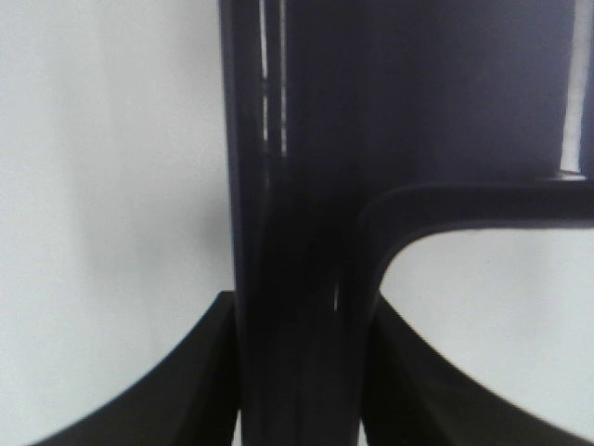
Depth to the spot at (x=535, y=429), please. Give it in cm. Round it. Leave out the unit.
6

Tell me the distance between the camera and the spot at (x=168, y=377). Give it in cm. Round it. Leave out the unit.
8

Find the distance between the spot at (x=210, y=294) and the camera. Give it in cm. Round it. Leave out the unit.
19

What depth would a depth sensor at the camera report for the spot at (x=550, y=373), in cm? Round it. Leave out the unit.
21

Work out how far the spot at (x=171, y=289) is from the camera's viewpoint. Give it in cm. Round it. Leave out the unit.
19

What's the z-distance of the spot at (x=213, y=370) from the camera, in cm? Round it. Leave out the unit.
8

